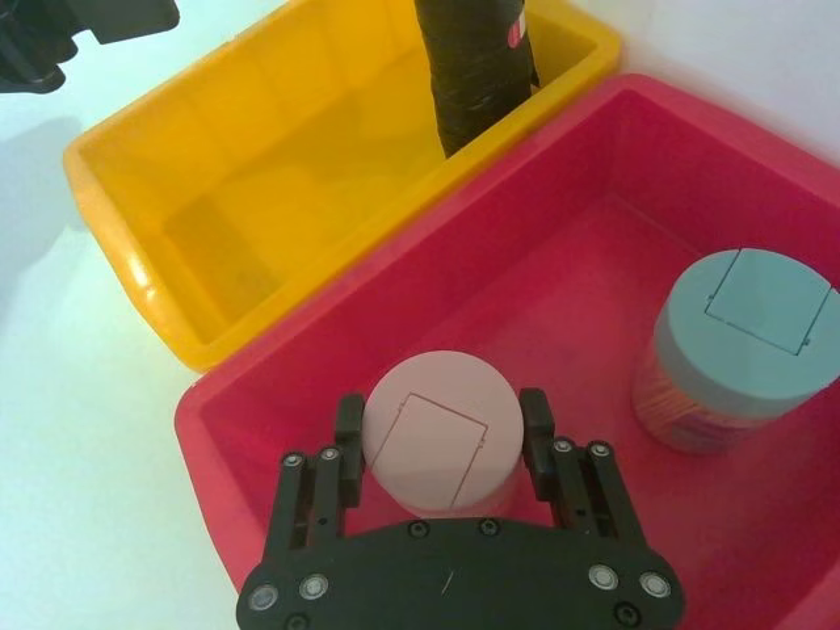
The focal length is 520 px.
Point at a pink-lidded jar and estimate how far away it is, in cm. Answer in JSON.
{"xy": [433, 460], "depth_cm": 15.6}
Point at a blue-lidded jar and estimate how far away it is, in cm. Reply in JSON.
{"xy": [742, 330], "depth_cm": 14.7}
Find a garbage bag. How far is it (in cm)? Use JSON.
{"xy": [479, 67], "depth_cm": 21.8}
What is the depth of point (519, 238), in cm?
24.8
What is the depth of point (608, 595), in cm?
9.7
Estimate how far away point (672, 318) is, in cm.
15.3
